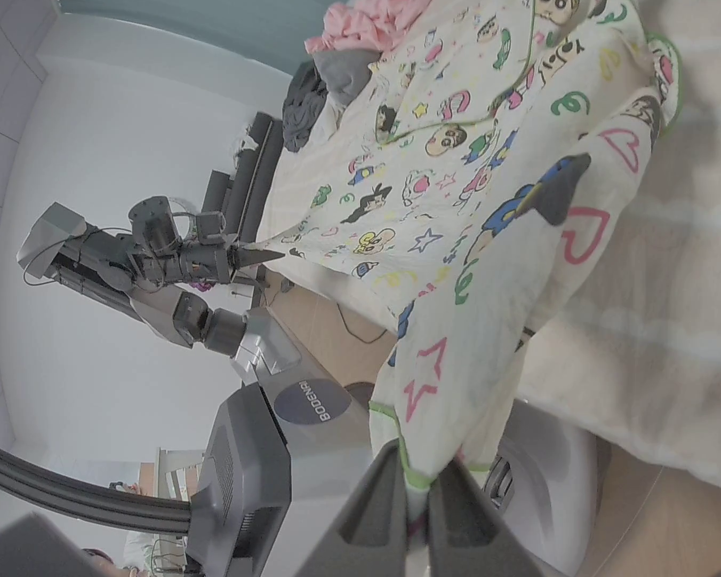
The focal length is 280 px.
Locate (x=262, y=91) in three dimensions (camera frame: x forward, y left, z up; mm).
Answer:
(2221, 970, 1803)

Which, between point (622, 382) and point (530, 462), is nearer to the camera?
point (622, 382)

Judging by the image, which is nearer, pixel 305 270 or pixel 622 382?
pixel 622 382

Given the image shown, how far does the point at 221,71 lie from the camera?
6.558ft

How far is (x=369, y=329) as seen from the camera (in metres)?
1.167

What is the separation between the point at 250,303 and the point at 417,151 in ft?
9.595

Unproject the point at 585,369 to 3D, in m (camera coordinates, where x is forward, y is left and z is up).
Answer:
(0.133, -0.140, -0.051)

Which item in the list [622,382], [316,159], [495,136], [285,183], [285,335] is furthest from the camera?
[285,183]

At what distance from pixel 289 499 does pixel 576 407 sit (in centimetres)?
21.4

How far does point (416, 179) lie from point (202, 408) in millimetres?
3105

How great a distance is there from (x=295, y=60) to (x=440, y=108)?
2.634m

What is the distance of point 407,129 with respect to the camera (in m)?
0.331

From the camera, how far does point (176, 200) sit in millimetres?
2388

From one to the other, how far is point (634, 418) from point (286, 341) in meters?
0.423

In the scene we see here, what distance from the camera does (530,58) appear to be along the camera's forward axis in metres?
0.180

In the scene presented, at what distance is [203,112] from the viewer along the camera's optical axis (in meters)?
2.215

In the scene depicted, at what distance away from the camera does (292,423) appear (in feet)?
0.761

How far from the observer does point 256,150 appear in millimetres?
2358

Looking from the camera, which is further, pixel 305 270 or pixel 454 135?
pixel 305 270

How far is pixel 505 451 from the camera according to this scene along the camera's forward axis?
324 mm

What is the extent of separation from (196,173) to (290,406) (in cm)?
289.5

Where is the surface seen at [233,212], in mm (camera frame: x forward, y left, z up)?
(2381, 1152, 675)

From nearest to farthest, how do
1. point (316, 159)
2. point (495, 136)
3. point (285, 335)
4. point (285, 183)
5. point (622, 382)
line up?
point (622, 382) < point (495, 136) < point (285, 335) < point (316, 159) < point (285, 183)
